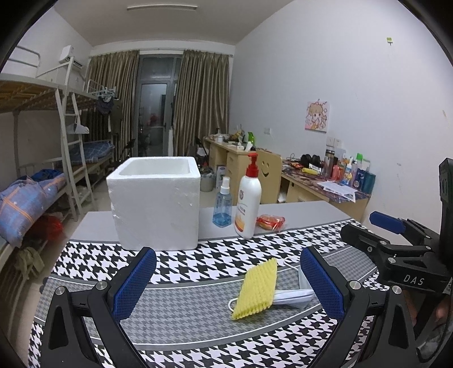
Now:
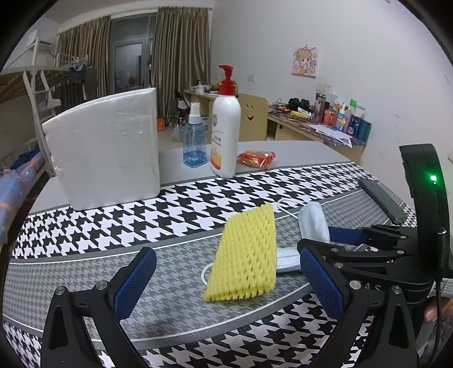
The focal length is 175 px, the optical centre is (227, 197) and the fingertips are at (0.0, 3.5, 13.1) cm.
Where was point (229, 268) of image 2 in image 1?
[247, 299]
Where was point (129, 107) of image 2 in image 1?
[184, 186]
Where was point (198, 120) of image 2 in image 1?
[227, 190]
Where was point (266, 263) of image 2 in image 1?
[269, 294]
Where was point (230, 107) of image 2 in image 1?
[254, 188]
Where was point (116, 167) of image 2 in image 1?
[169, 224]
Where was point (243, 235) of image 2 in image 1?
[256, 279]
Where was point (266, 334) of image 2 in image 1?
[270, 342]
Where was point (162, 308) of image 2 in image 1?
[203, 323]
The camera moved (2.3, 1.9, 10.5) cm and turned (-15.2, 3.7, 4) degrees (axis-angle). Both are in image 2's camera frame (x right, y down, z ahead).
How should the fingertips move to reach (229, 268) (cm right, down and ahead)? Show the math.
Same point in image 1: (247, 299)
Lens distortion: too large to triangulate
Depth ≈ 14.4 cm
Right of the camera ≈ 0.1 cm
Down from the camera ≈ 6.2 cm
From the fingertips = (right, down, depth) − fingertips = (0.1, 6.2, 14.4) − (0.0, 3.5, 13.1) = (0.1, 2.7, 1.3) cm
Between the fingers? no
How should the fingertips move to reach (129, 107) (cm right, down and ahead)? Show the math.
Same point in image 1: (184, 186)
Lens distortion: too large to triangulate
Depth ≈ 16.3 cm
Right of the camera ≈ -11.7 cm
Down from the camera ≈ -10.7 cm
From the fingertips = (right, down, depth) − fingertips = (-11.7, -10.7, 16.3) − (0.0, 3.5, 13.1) = (-11.7, -14.2, 3.2) cm
Between the fingers? no
